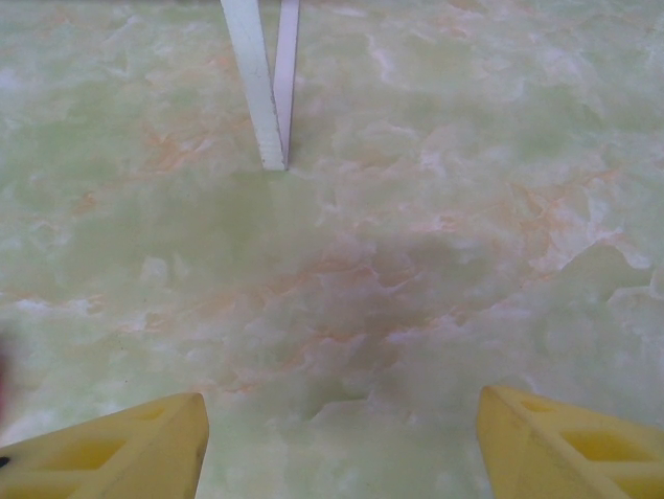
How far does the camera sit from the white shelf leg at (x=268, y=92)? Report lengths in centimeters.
16.6 cm
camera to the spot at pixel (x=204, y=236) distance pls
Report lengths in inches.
8.3 in
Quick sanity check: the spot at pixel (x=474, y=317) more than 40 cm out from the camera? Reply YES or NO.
NO
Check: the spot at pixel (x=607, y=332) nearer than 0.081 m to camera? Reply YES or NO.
NO
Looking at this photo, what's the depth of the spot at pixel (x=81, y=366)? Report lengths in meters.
0.184 m
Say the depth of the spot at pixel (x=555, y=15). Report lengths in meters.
0.277 m
